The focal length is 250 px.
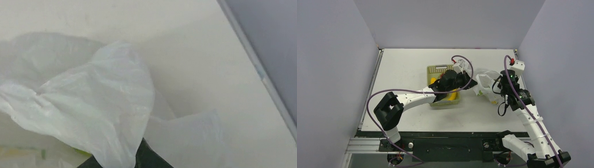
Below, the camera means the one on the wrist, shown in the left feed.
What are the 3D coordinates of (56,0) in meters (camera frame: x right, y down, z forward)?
(-0.171, -0.155, 0.460)

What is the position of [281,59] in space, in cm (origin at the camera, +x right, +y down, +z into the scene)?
(22.4, -4.0, 43.7)

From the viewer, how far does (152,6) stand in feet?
1.54

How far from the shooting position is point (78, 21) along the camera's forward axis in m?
0.45

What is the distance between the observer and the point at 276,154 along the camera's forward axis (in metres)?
0.40

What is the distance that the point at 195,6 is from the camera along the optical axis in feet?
1.55

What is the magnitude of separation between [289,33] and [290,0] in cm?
5.1

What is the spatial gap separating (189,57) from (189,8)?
3.74 inches

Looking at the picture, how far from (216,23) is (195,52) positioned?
0.232ft

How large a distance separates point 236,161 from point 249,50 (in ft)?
0.66

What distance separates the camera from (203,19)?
466 mm

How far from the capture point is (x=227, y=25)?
467 mm

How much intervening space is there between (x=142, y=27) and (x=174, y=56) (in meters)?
0.08

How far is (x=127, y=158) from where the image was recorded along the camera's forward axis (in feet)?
0.31

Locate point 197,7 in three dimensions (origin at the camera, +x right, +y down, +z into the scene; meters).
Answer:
(0.088, -0.139, 0.473)

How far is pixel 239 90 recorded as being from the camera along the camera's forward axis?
0.43 meters

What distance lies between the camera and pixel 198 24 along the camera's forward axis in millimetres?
463

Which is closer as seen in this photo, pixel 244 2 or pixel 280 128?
pixel 280 128

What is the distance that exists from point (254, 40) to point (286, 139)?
0.18 m

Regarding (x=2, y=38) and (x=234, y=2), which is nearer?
(x=2, y=38)
